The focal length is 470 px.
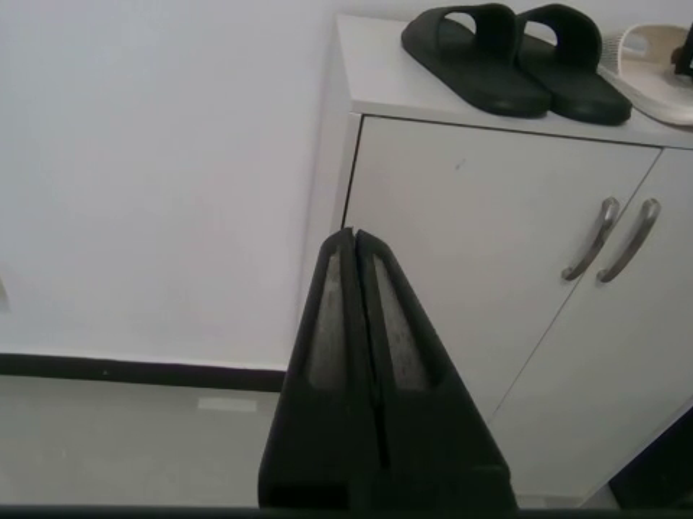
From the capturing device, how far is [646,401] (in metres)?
0.52

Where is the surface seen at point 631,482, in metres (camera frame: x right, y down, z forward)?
(0.445, 0.350, 0.749)

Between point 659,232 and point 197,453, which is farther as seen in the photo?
point 197,453

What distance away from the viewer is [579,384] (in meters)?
0.50

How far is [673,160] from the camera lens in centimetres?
33.6

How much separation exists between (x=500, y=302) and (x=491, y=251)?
0.202 ft

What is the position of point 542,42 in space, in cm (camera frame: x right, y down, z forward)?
(17.0, -19.0, 42.0)

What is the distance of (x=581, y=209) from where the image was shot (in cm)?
35.3

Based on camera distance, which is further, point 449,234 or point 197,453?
point 197,453

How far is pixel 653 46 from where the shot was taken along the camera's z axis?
39.2 cm

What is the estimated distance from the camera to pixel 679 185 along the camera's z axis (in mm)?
349

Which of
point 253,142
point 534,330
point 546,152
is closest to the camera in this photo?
point 546,152

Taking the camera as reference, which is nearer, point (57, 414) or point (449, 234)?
point (449, 234)

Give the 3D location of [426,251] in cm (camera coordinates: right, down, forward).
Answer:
(5.9, -0.6, 36.0)

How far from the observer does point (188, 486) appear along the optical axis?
68.9 centimetres

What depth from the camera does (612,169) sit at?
13.16 inches

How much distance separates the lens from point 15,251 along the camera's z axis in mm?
604

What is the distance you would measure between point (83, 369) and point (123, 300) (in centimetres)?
18.0

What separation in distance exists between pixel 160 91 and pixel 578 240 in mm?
436

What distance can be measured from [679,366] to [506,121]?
1.173 ft

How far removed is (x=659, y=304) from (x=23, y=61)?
0.66m

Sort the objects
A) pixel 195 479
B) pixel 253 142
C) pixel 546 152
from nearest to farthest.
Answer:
pixel 546 152 < pixel 253 142 < pixel 195 479

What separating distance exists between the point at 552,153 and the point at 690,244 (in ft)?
0.54
